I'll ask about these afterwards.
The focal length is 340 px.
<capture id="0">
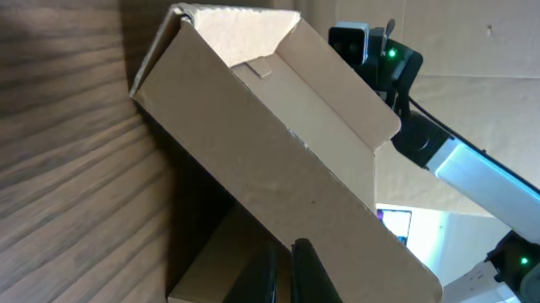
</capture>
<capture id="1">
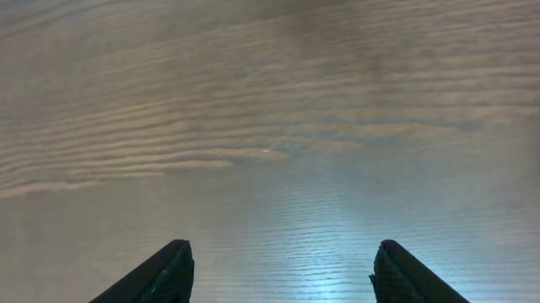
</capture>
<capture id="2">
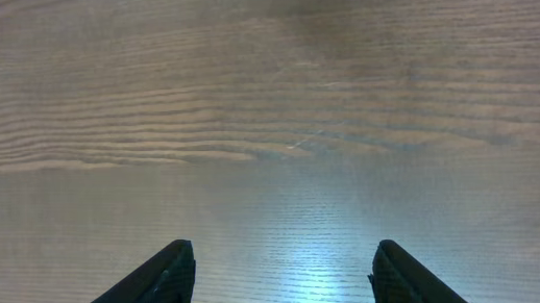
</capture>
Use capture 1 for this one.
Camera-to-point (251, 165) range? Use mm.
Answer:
Approx. 353 mm
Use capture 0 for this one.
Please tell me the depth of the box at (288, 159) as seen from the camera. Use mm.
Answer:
Approx. 119 mm
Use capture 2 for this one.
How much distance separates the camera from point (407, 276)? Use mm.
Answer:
Approx. 74 mm
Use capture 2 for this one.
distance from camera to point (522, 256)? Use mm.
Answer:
Approx. 305 mm
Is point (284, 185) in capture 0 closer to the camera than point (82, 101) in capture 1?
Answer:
Yes
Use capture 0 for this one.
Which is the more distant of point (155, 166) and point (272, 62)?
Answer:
Point (272, 62)
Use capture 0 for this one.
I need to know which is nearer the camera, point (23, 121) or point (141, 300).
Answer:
Point (23, 121)
